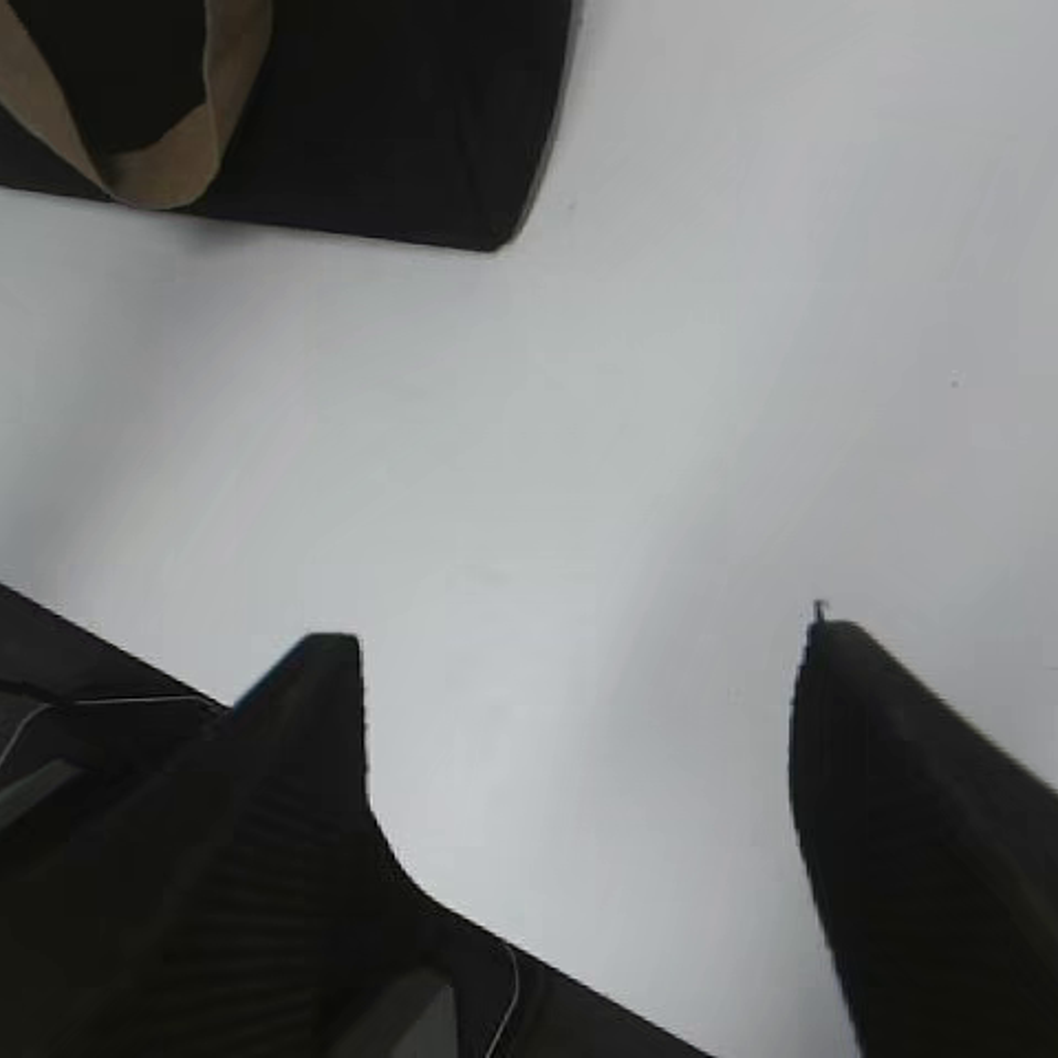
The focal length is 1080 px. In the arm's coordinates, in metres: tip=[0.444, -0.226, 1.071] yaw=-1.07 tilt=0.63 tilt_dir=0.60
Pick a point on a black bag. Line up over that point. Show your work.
Black bag: at (393, 120)
Spot straight below the gripper: (626, 710)
Offset right in the image ≈ -0.073 m
Offset up in the image ≈ 0.197 m
Image right, in the arm's axes = (cos(yaw), sin(yaw)) = (cos(-1.07), sin(-1.07)) = (0.480, -0.877)
Image up, in the arm's axes = (-sin(yaw), cos(yaw)) = (0.877, 0.480)
Move = offset right · image right + offset up · image up = -0.073 · (0.480, -0.877) + 0.197 · (0.877, 0.480) = (0.138, 0.159) m
Target = tip + move = (0.444, -0.226) + (0.138, 0.159) = (0.582, -0.067) m
Distance to move = √(0.138² + 0.159²) = 0.211 m
Lined up before moving (within 0.02 m)? 0.211 ≥ 0.02, so no
